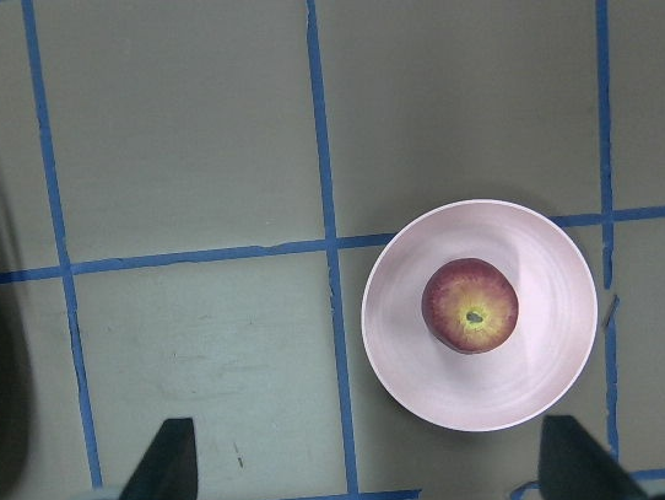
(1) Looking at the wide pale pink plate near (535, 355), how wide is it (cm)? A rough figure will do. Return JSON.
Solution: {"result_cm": 20}
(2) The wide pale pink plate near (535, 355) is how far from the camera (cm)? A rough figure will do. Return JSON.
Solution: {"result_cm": 51}
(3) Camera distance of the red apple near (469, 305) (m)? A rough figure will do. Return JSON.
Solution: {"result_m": 0.44}
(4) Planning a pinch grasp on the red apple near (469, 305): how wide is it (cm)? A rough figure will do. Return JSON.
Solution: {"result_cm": 7}
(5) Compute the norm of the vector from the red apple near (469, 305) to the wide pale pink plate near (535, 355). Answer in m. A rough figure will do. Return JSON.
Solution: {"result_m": 0.11}
